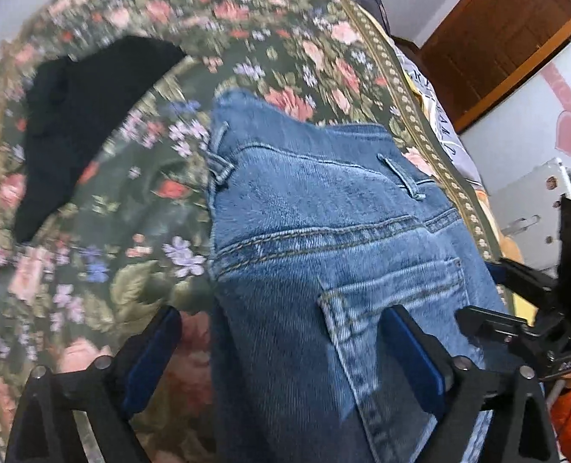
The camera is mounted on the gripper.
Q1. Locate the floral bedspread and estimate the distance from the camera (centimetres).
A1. (132,225), 14.6 centimetres

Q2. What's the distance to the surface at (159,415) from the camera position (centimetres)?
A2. I'd estimate 9.0 centimetres.

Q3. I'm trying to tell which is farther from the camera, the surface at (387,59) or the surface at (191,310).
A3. The surface at (387,59), I'd say.

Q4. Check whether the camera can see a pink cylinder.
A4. no

